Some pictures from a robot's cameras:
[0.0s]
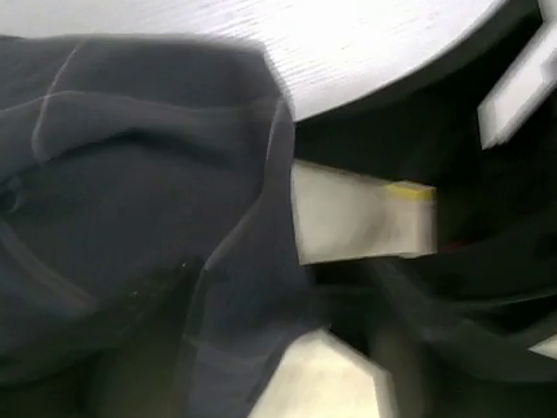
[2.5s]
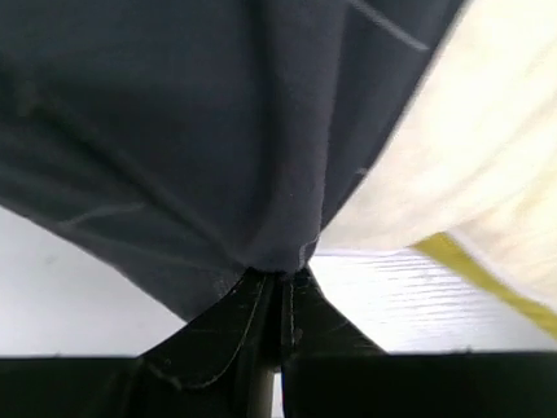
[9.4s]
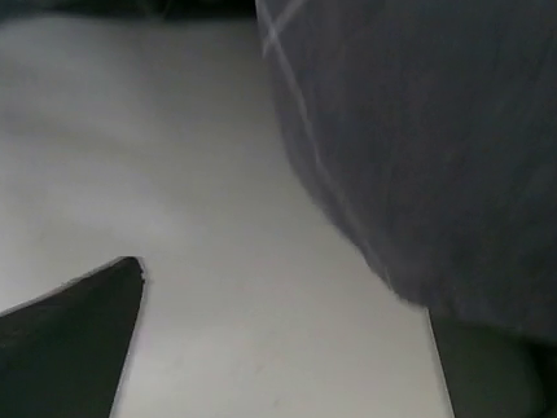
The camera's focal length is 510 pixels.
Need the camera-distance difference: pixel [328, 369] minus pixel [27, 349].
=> 19.5 cm.
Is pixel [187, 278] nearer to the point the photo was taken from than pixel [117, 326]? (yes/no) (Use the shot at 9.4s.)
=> No.
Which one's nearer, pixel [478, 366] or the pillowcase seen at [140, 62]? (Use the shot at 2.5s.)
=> Pixel [478, 366].
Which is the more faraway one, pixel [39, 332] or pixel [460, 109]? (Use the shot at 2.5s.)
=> Pixel [39, 332].
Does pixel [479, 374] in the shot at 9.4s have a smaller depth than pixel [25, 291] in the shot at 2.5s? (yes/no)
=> Yes.
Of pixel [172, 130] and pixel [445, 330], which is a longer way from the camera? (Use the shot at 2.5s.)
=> Pixel [445, 330].
